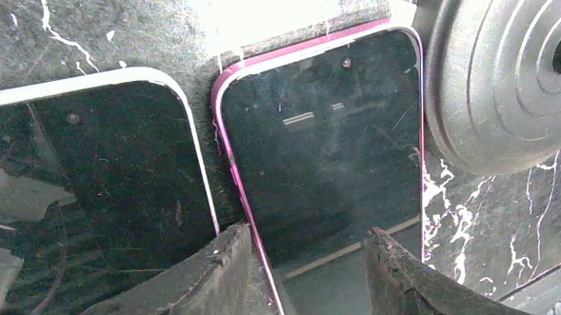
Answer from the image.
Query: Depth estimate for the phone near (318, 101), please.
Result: I'd estimate 130 mm.
